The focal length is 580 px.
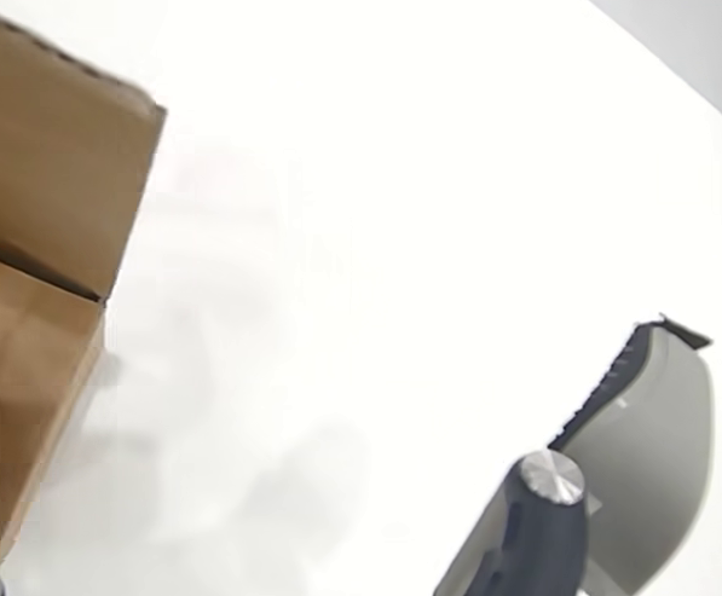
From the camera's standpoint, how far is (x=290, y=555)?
22.1cm

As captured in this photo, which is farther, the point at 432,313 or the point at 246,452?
the point at 432,313

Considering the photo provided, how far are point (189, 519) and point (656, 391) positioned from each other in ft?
0.56

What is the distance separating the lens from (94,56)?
0.721ft

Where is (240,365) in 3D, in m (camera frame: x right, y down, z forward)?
(-0.050, 0.027, 0.224)

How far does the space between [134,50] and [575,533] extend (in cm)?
23.2

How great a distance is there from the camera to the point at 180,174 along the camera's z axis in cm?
22.7

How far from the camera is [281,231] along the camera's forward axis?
9.51 inches

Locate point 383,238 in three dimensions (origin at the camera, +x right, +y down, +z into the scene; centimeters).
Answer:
(0.7, -2.5, 26.1)

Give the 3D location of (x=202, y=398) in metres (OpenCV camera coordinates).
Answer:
(-0.062, 0.039, 0.216)

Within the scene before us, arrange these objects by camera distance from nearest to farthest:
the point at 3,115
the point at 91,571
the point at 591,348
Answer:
1. the point at 3,115
2. the point at 91,571
3. the point at 591,348

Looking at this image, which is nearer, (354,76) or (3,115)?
(3,115)

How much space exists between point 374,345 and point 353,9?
157 mm

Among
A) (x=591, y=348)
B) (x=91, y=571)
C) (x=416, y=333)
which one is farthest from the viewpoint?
(x=591, y=348)

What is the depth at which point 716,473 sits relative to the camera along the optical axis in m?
0.32

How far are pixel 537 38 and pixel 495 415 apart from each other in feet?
0.64

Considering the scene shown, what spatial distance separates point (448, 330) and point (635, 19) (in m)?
1.45

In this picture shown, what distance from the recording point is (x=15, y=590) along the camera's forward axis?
17.7 cm

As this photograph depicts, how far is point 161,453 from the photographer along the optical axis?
0.21 metres

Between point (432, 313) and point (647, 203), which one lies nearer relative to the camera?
point (432, 313)

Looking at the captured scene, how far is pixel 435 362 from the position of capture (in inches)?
10.32

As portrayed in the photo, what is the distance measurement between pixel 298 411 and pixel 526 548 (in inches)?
6.41

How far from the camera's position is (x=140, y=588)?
0.20m
